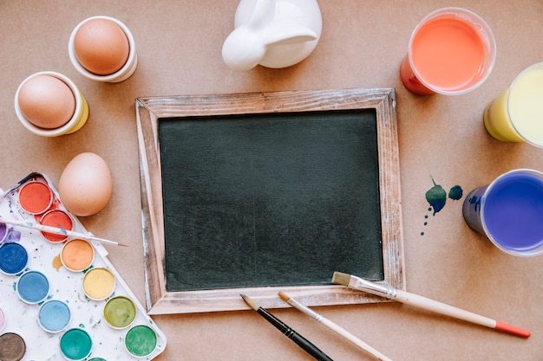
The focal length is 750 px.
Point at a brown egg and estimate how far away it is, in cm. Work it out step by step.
Location: (85, 184)
Edges: (80, 215), (91, 153)
Span in the image = √((91 - 80)² + (215 - 153)²) = 63 px
Physical span ≈ 5.4 cm
Depth = focal length × physical span / span in the image = 750 × 5.4 / 63 = 64.3 cm
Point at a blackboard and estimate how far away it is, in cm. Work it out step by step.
Location: (267, 198)
Edges: (145, 211), (397, 183)
Span in the image = √((397 - 145)² + (211 - 183)²) = 254 px
Physical span ≈ 23.1 cm
Depth = focal length × physical span / span in the image = 750 × 23.1 / 254 = 68.2 cm
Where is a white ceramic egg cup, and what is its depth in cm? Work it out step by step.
Location: (73, 120)
Edges: (15, 107), (88, 111)
Span in the image = √((88 - 15)² + (111 - 107)²) = 73 px
Physical span ≈ 6.4 cm
Depth = focal length × physical span / span in the image = 750 × 6.4 / 73 = 65.8 cm
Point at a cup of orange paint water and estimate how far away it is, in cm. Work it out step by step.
Location: (448, 54)
Edges: (404, 85), (487, 25)
Span in the image = √((487 - 404)² + (85 - 25)²) = 102 px
Physical span ≈ 8.9 cm
Depth = focal length × physical span / span in the image = 750 × 8.9 / 102 = 65.4 cm
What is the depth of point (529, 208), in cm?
65.0
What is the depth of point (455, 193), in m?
0.682
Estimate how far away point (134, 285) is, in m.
0.680
